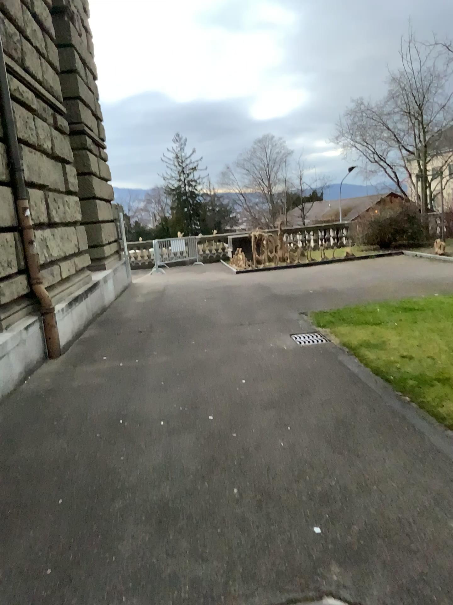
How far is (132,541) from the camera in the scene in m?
2.48

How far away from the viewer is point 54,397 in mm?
4672

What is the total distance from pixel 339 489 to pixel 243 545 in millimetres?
712

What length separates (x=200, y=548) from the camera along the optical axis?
2396mm

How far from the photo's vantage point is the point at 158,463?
10.8 feet

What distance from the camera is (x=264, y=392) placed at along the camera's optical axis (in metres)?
4.48

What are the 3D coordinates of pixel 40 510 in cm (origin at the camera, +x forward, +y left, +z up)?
(279, 103, -119)

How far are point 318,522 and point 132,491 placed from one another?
1095 millimetres

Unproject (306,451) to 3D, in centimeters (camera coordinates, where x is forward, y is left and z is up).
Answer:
(331, -54, -102)

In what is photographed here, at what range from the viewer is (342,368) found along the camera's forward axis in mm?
4969

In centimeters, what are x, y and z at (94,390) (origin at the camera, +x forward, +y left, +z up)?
(480, 125, -90)

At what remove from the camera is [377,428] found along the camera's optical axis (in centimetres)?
357

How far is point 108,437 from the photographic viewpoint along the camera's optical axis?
3709 mm

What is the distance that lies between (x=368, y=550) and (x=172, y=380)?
115 inches

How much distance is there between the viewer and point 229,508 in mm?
2719

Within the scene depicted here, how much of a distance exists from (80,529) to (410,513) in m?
1.69
